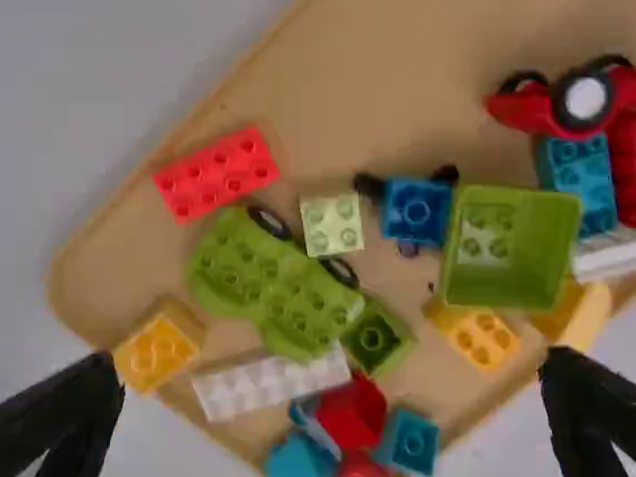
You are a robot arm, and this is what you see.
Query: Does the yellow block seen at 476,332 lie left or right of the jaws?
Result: Relative to my fingers, the yellow block seen at 476,332 is on my right.
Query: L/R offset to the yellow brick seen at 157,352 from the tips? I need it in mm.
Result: For the fingers to line up with the yellow brick seen at 157,352, the hand should shift 103mm left.
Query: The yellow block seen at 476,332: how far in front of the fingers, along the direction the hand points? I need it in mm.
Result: Only counting the approach direction, the yellow block seen at 476,332 is forward of the fingertip plane by 136mm.
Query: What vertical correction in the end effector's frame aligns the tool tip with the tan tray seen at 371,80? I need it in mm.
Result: The up/down offset of the tan tray seen at 371,80 from the tool axis, in the end effector's frame, is 32mm up.
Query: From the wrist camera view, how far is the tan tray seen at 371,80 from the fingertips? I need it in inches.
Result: Distance from the claw tips to the tan tray seen at 371,80 is estimated at 7.4in.
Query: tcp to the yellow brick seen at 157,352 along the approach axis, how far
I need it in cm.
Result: Looking down the gripper's axis, the fingertips are behind the yellow brick seen at 157,352 by 12.5cm.
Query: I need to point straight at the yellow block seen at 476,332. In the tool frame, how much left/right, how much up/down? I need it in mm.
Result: In the gripper frame, pointing the fingers straight at the yellow block seen at 476,332 calls for a shift of 88mm right and 108mm down.
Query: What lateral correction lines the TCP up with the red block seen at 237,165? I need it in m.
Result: Relative to the jaws, the side-to-side position of the red block seen at 237,165 is 0.052m left.
